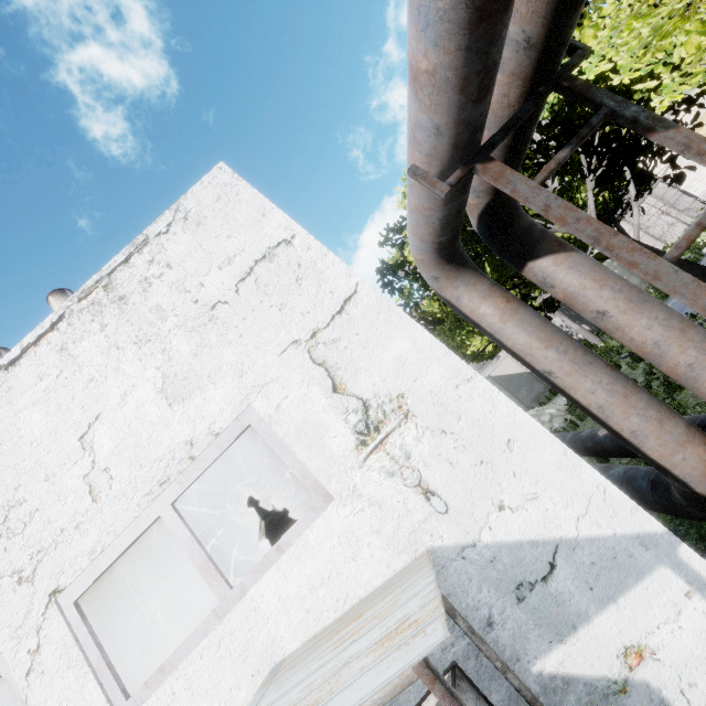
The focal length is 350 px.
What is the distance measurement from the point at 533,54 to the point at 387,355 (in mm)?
2662

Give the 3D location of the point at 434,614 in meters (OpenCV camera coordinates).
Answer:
(0.44, 1.41, 1.91)

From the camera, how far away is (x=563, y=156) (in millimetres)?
2639

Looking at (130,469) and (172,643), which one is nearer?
(130,469)

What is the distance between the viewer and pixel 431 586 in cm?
229

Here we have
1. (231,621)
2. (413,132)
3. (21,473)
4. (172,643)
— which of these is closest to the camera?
(413,132)

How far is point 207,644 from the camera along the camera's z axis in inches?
126

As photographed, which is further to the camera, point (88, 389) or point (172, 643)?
point (172, 643)

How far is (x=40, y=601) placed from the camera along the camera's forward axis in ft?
11.6

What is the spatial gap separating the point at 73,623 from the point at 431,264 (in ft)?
17.2

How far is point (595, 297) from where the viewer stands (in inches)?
159

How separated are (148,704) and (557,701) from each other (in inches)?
136

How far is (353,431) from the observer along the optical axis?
11.6 ft

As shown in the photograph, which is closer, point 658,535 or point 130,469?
point 658,535

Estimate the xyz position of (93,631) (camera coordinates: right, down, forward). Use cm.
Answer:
(-255, 273, 346)

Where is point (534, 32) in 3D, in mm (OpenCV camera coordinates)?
(1267, -2238, 2465)

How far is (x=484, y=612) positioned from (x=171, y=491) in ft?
10.4

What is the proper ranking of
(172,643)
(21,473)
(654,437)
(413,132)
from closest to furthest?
1. (413,132)
2. (654,437)
3. (21,473)
4. (172,643)

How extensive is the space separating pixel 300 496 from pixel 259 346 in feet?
62.9

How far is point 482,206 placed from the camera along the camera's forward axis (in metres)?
4.18

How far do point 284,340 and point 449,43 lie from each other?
2835mm

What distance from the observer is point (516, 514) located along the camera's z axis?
3.13 m

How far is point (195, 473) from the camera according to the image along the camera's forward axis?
3691 mm
